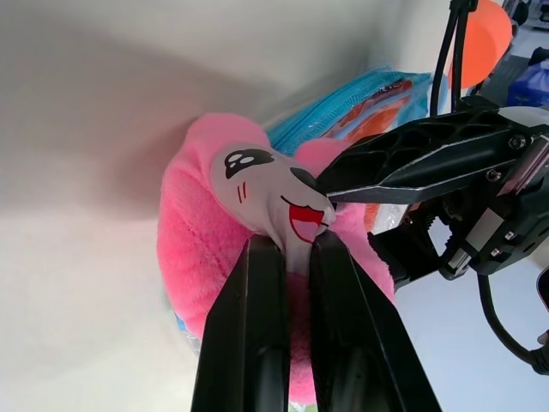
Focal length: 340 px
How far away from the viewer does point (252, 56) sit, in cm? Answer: Around 14.5 cm
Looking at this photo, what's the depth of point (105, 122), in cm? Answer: Around 10.7 cm
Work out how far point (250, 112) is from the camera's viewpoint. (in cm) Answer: Around 16.3 cm
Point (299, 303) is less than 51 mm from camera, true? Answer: No
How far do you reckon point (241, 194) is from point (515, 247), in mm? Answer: Around 113 mm
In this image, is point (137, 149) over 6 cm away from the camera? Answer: Yes
